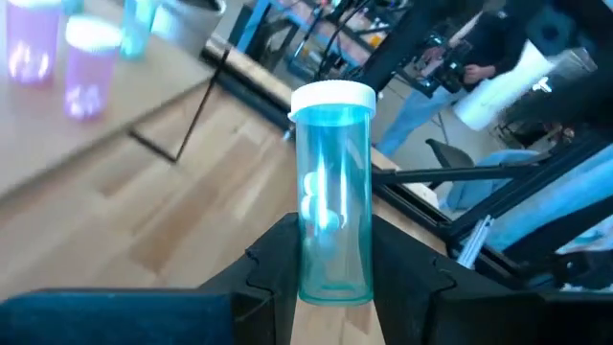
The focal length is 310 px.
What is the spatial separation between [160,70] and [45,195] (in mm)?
171

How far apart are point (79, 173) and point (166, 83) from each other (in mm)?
158

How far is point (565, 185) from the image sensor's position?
2.591 m

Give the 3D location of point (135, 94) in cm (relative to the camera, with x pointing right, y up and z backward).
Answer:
(-14.0, 6.5, -25.0)

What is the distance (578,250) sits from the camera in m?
0.647

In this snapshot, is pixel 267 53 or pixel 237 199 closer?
pixel 237 199

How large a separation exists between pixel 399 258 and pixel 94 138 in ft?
0.700

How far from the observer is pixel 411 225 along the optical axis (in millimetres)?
647

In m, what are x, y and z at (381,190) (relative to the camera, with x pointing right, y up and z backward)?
(0.152, -0.031, -0.646)

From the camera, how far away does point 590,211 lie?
224.9 centimetres

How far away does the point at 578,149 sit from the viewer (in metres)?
0.505

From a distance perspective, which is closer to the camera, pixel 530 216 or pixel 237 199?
pixel 237 199

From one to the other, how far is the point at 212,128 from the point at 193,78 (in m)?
0.204

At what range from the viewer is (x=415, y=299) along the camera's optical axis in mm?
66

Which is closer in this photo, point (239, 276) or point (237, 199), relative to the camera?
point (239, 276)

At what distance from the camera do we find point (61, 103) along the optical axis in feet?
0.680

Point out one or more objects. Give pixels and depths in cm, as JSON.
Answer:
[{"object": "pale green medicine bottle", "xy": [333, 183], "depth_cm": 9.3}]

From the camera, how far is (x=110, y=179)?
35.2 centimetres
